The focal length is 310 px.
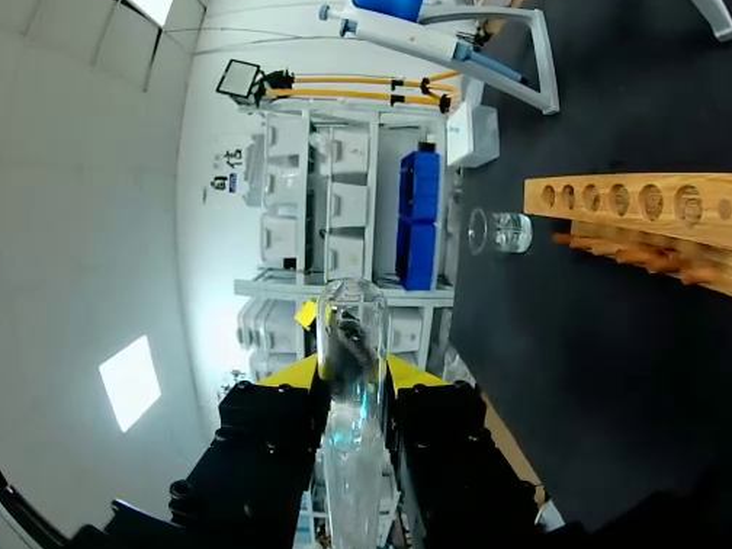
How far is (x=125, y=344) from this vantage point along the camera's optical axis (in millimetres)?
1699

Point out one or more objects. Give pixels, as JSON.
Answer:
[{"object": "tube", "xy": [352, 321]}]

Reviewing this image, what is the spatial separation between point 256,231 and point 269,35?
1767 mm

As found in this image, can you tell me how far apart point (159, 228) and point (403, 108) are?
2.09 m

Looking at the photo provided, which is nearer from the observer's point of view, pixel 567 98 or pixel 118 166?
pixel 567 98

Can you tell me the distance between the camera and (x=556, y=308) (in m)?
0.34

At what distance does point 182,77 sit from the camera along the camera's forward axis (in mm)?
1919

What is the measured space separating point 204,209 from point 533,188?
2610 mm

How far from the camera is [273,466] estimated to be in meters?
0.07

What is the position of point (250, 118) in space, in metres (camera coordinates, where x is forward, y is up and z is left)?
(2.148, 1.266, 0.946)

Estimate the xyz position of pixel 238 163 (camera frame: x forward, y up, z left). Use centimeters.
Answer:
(223.2, 89.4, 103.9)

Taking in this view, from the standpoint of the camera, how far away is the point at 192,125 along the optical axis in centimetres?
213.9

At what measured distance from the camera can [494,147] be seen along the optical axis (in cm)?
48.8

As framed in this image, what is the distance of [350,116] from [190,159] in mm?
1447

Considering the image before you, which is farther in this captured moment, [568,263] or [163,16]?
[163,16]

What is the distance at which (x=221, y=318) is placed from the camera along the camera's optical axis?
2535mm

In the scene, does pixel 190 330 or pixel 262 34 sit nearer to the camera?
pixel 262 34

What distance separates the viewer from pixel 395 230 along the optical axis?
2.37 metres
